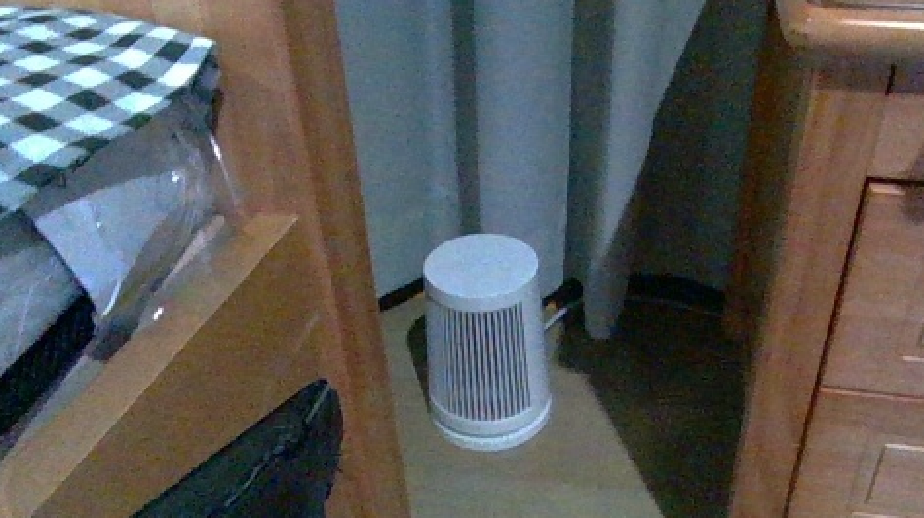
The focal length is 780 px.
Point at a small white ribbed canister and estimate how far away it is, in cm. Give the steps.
Location: (488, 343)
Opposite edges: (482, 233), (492, 451)
Size in pixels = √((492 - 482)² + (451 - 233)²) = 218 px
Real size ≈ 22.9 cm
Depth = focal length · real size / size in pixels = 780 · 22.9 / 218 = 81.9 cm
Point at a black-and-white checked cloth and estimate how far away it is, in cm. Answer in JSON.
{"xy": [53, 108], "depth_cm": 27.3}
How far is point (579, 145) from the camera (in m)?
0.875
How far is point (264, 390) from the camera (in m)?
0.361
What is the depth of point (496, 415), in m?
0.817
